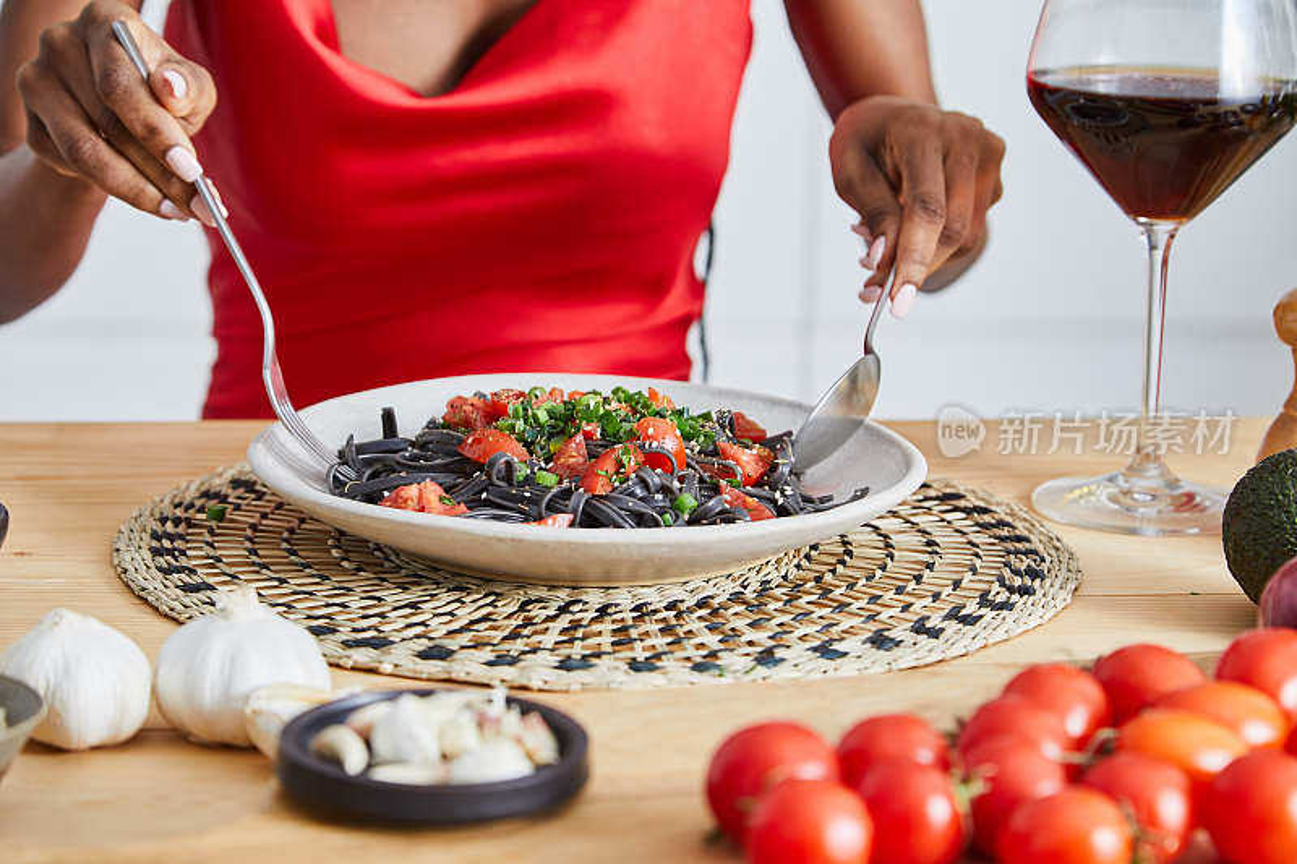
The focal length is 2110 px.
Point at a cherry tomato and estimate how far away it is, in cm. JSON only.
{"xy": [762, 769], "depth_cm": 60.9}
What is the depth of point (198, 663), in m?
0.676
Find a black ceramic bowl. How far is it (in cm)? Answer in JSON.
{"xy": [433, 798], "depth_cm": 61.3}
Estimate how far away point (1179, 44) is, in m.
0.858
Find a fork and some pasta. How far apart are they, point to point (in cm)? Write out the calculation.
Fork: at (255, 287), depth ≈ 90.9 cm
Pasta: at (581, 461), depth ≈ 90.3 cm
Offset in the image plane ≈ 15.9 cm
Depth offset = 90.9 - 90.3 = 0.6 cm
Total distance = √(offset in the image plane² + depth offset²) = √(15.9² + 0.6²) = 15.9 cm
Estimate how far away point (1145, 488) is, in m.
0.983
